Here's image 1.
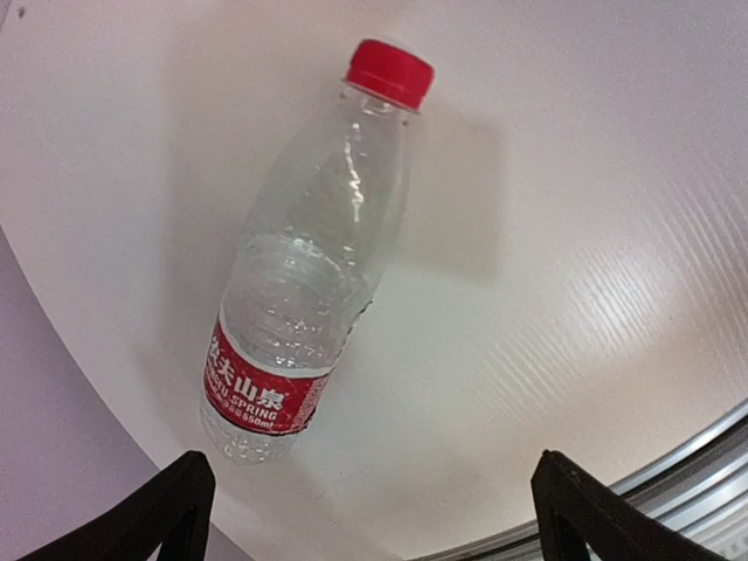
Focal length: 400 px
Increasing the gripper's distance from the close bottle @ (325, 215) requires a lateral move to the right.
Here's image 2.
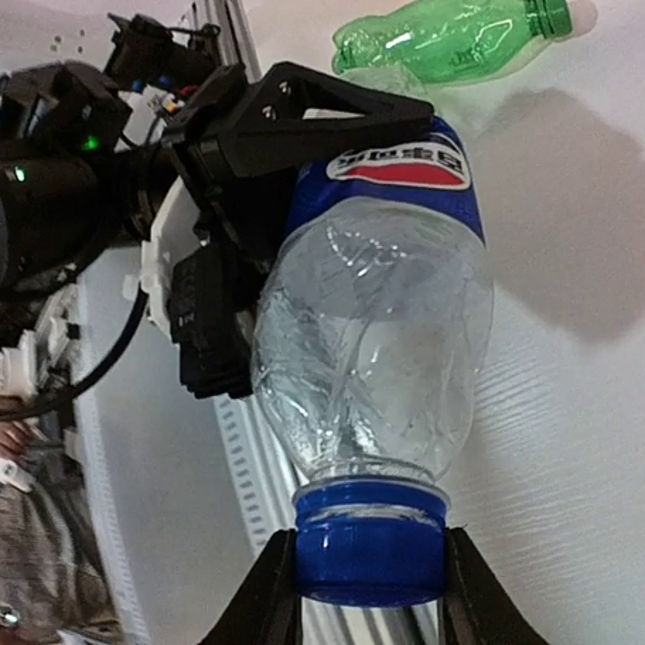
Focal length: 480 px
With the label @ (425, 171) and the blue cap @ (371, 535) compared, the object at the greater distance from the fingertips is the label.
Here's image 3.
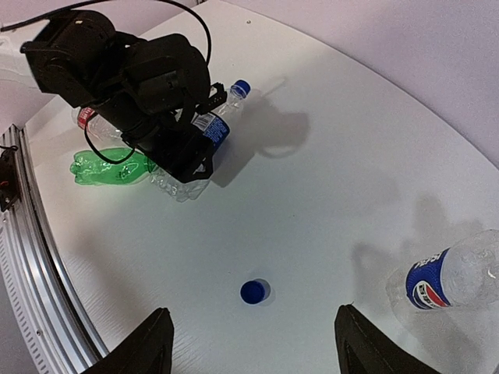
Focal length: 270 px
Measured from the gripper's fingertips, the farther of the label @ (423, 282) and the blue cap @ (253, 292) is the blue cap.
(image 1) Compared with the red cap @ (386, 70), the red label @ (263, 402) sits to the left in the photo.
